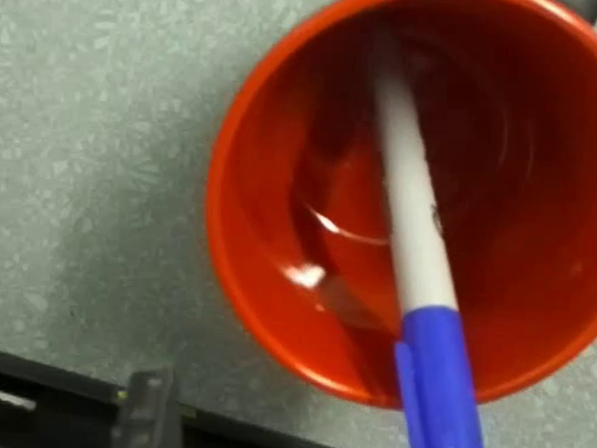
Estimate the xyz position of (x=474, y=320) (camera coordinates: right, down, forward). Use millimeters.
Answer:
(42, 23, 215)

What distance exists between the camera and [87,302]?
27.4 cm

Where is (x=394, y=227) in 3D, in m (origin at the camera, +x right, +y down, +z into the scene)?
(0.021, 0.001, 0.201)

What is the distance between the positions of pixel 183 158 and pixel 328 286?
0.063 metres

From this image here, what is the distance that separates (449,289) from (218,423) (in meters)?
0.113

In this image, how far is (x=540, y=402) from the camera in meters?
0.282

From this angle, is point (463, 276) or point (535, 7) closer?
point (535, 7)

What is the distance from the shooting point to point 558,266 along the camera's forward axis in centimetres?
20.4

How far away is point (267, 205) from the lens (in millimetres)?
221

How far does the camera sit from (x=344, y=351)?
7.88 inches

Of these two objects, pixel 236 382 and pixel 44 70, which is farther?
pixel 236 382

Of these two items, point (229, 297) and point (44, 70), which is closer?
point (229, 297)

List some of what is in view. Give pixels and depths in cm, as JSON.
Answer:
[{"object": "pen", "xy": [443, 396], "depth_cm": 17.3}]

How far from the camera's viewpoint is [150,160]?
26.2 cm

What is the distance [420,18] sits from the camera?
0.217 m

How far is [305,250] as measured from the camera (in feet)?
0.778

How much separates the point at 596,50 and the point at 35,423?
0.182m
